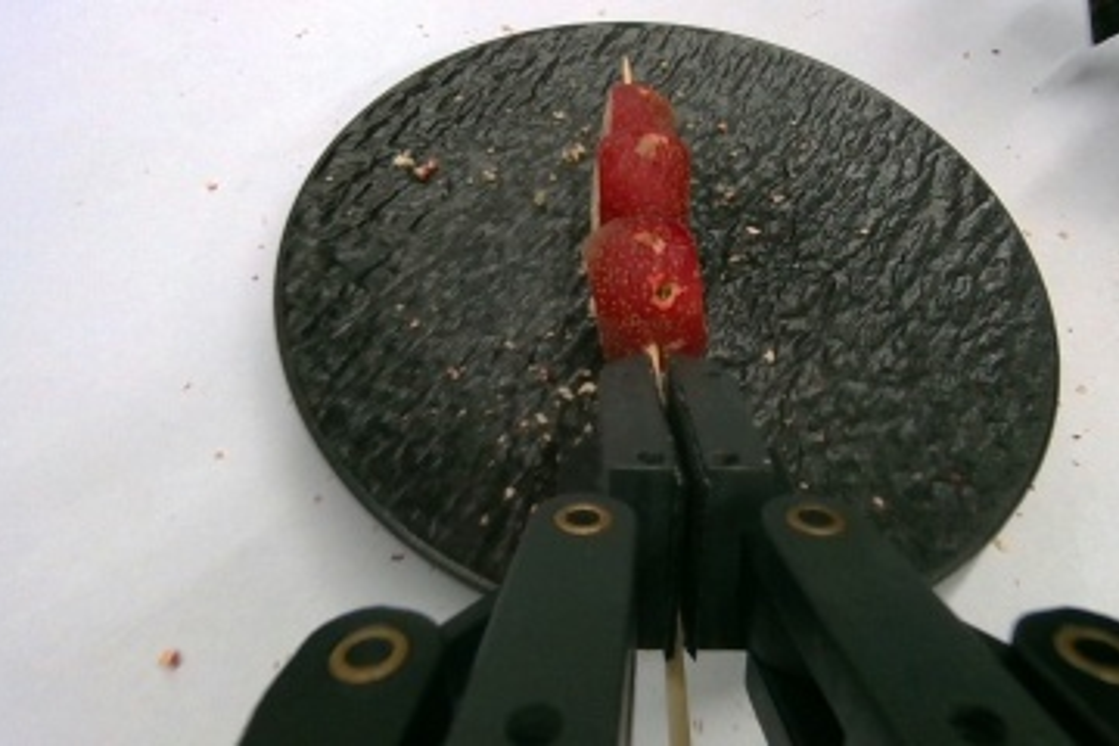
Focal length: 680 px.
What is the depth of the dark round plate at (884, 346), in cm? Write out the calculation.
Physical size ≈ 20.5 cm
Edges: (277, 311), (1045, 295)
Apparent size = sqrt((1045 - 277)^2 + (311 - 295)^2) = 768 px
Depth = focal length * physical size / apparent size = 680 * 20.5 / 768 = 18.2 cm
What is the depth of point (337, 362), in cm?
16.2
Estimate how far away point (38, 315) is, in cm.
18.6
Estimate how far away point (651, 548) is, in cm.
8.0
